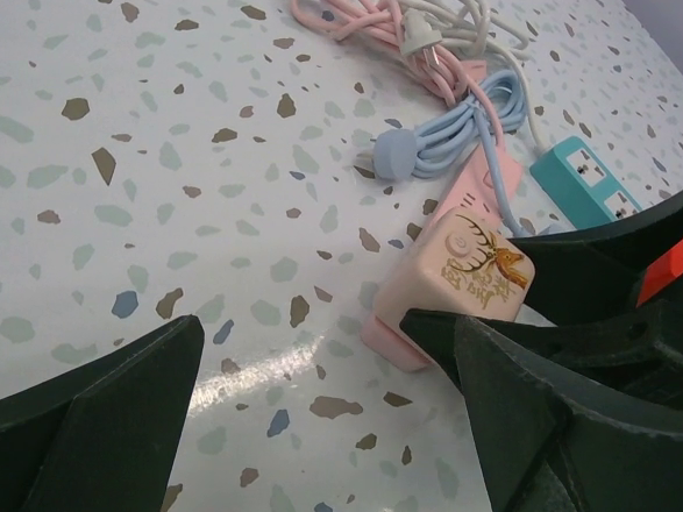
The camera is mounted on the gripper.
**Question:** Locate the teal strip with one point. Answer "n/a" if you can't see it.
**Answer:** [583, 178]

